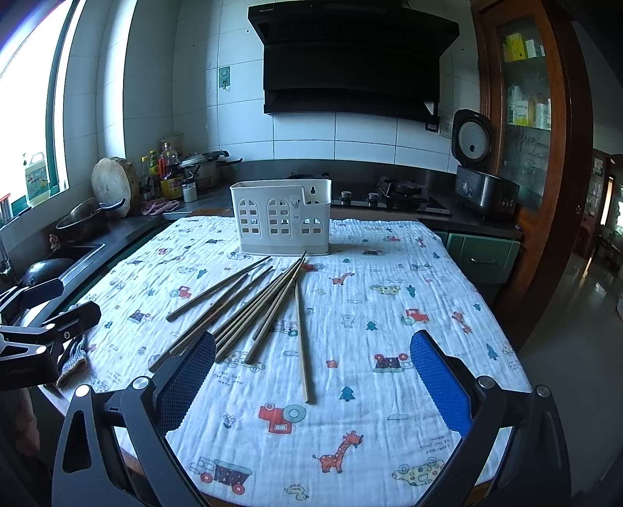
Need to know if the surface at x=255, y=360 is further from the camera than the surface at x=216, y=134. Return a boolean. false
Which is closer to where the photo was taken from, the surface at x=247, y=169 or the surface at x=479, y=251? It looks like the surface at x=479, y=251 is nearer.
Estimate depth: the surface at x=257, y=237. Looks like 0.476 m.
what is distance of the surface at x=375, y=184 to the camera 1.196 m from the camera.
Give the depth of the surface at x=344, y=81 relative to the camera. Roughly 0.892 m from the viewpoint.
